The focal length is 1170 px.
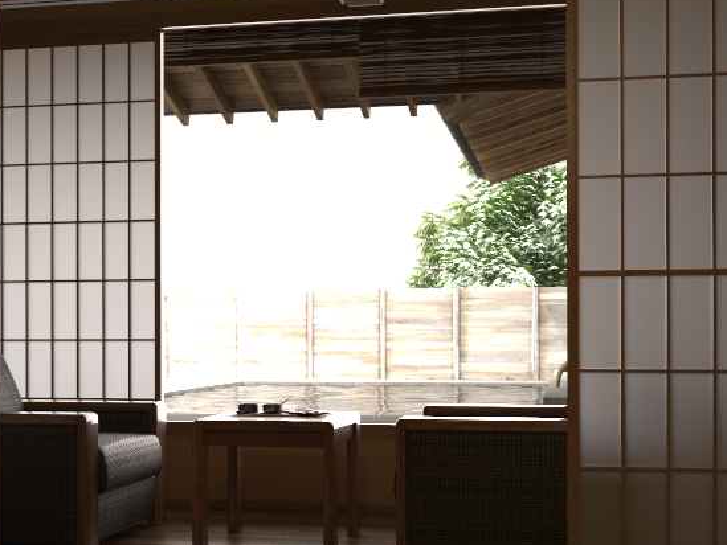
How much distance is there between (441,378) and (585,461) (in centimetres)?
521

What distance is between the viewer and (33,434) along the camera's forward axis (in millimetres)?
4226

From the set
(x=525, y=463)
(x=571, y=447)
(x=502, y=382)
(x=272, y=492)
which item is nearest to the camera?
(x=571, y=447)

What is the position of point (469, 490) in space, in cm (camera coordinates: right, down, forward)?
(36, 74, 394)

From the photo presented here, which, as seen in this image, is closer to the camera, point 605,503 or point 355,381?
point 605,503

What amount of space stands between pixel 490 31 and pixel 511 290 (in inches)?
241

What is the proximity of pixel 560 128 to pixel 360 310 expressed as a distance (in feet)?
11.1

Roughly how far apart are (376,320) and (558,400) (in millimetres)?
5437

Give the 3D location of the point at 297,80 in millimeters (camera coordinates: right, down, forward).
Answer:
(-393, -1135, 6992)

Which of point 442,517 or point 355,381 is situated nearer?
point 442,517

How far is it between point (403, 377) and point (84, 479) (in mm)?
7426

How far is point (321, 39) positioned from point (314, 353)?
638cm

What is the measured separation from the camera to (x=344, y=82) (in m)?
7.00

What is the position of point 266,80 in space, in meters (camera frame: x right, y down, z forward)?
(-0.57, -1.14, 7.01)

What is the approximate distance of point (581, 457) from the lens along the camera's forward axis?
6220 millimetres

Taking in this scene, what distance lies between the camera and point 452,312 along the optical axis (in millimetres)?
11422

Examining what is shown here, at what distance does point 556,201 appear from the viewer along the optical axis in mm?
15366

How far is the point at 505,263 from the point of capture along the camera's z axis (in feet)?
51.1

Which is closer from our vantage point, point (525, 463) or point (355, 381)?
point (525, 463)

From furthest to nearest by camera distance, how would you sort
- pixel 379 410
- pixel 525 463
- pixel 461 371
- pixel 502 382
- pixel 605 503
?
pixel 461 371 → pixel 502 382 → pixel 379 410 → pixel 605 503 → pixel 525 463

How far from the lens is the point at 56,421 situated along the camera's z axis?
421 cm

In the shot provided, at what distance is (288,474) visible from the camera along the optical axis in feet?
17.7

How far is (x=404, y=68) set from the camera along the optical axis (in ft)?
18.0
